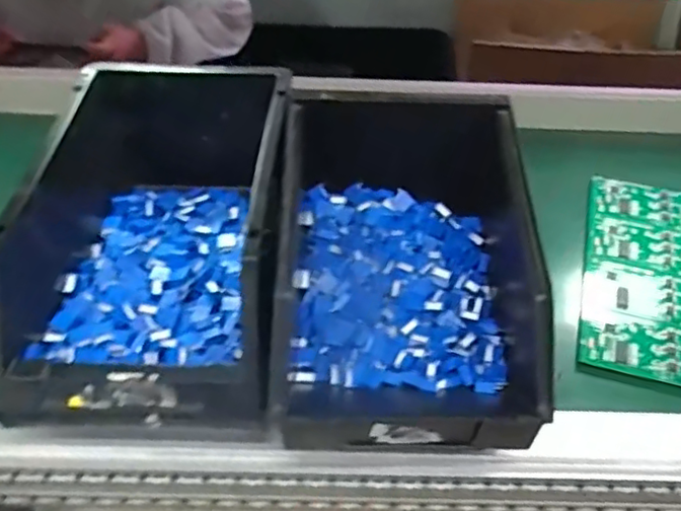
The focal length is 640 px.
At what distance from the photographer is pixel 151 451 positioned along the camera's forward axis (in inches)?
15.73

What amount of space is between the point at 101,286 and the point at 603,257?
378 mm

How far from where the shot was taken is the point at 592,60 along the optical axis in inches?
64.11

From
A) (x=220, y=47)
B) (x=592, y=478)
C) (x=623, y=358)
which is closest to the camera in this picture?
(x=592, y=478)

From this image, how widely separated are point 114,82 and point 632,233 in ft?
1.401

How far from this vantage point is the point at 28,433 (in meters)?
0.394

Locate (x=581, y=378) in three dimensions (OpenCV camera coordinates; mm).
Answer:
(166, 85, 431)

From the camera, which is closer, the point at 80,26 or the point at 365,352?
the point at 365,352

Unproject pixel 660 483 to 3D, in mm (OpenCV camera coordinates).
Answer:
(198, 141, 384)

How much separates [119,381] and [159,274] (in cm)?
10.8

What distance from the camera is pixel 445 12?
1994mm

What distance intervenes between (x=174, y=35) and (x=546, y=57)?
35.54 inches

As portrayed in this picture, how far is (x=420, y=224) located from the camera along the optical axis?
47.7cm

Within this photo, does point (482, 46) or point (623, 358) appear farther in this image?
point (482, 46)

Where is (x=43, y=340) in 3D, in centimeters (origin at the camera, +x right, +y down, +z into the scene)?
(-18.2, 5.2, 40.8)

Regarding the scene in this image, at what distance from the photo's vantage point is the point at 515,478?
39.1cm

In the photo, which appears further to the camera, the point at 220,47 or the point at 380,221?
the point at 220,47

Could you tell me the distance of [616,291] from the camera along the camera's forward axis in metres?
0.477

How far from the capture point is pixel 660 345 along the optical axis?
44.2cm

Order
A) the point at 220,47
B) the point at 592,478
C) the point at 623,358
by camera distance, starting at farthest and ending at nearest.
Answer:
the point at 220,47 → the point at 623,358 → the point at 592,478

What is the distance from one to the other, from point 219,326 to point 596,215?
0.324 metres

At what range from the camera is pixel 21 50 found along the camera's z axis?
1253mm

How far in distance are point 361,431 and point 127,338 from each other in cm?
16.4
